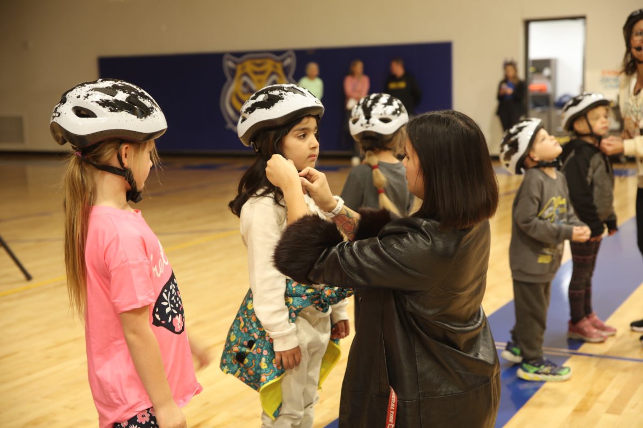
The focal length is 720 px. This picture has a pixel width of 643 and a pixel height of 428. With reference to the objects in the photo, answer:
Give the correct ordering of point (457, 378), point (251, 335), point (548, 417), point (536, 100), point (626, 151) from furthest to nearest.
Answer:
1. point (536, 100)
2. point (626, 151)
3. point (548, 417)
4. point (251, 335)
5. point (457, 378)

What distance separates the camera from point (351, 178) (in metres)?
3.58

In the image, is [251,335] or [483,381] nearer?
[483,381]

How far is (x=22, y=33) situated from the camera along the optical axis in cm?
1873

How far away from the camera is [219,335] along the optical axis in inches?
183

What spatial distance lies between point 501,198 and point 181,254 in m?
4.59

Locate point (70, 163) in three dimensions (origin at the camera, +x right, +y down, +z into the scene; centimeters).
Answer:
(-67, -13, 192)

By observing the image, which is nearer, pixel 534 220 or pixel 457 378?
pixel 457 378

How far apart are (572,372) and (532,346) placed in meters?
0.31

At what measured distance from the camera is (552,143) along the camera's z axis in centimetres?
382

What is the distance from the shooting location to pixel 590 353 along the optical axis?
14.0ft

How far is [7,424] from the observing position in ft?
11.5

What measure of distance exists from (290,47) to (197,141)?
320 cm

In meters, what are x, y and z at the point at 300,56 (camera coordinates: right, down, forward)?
(-0.45, -3.45, 15.83)

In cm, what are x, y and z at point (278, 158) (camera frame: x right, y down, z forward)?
(-12, -16, 209)

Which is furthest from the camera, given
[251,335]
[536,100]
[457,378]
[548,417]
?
[536,100]

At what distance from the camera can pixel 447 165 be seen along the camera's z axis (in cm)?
179

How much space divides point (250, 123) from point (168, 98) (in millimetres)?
15460

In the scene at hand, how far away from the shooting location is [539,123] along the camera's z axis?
3.85 meters

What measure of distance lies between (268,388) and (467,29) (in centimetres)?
1285

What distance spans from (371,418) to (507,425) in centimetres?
176

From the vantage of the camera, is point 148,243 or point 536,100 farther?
point 536,100

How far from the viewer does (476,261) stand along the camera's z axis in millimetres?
1832
